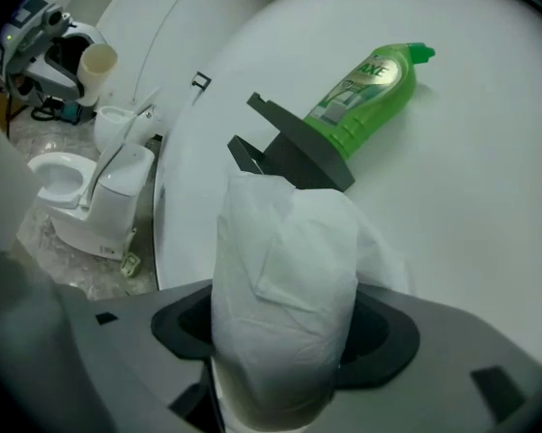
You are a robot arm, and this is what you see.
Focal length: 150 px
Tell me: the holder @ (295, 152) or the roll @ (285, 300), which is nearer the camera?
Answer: The roll is the nearer one.
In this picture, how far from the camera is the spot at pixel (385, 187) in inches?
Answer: Close to 5.3 inches.
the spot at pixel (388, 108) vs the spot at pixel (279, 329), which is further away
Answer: The spot at pixel (388, 108) is the farther one.
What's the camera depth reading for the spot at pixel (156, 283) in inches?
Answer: It's roughly 30.4 inches from the lens.
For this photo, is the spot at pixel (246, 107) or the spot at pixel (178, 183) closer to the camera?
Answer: That's the spot at pixel (246, 107).
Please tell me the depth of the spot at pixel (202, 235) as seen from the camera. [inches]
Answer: Close to 15.3 inches.
